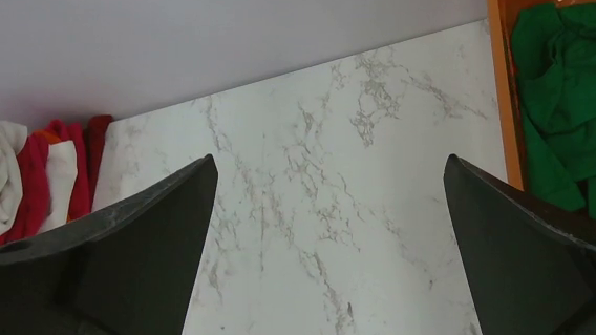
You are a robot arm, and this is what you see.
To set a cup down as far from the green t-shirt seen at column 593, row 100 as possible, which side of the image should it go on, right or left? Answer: left
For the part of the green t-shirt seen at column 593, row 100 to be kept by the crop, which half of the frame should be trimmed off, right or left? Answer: left
